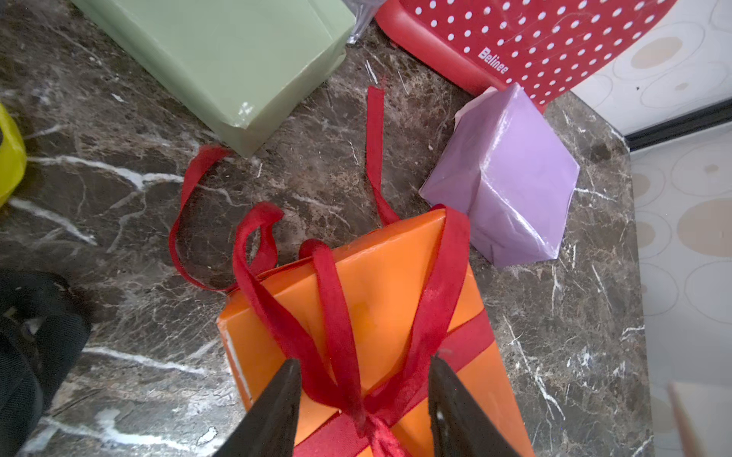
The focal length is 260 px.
Along the gripper's forward direction, how far do the fingertips have left to the orange box at (389, 278) in inches? Roughly is fine. Write numbers in words. two inches
Camera view: the orange box at (389, 278) left or right of the gripper? right
